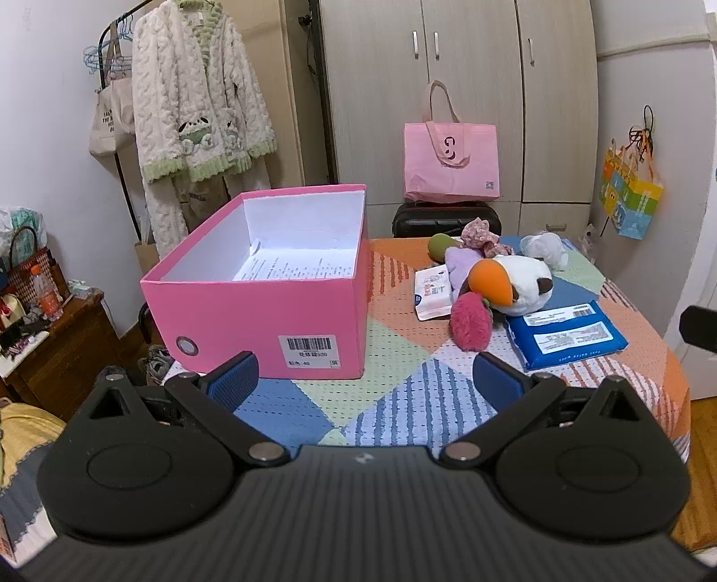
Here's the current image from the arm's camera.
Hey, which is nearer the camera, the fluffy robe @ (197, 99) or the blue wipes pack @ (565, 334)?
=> the blue wipes pack
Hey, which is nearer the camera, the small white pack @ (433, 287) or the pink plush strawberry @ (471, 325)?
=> the pink plush strawberry
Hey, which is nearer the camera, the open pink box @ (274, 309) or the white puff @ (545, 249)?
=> the open pink box
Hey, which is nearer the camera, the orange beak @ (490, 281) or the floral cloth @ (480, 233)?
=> the orange beak
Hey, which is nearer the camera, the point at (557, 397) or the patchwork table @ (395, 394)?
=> the point at (557, 397)
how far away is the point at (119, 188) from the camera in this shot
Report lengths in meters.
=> 1.169 meters
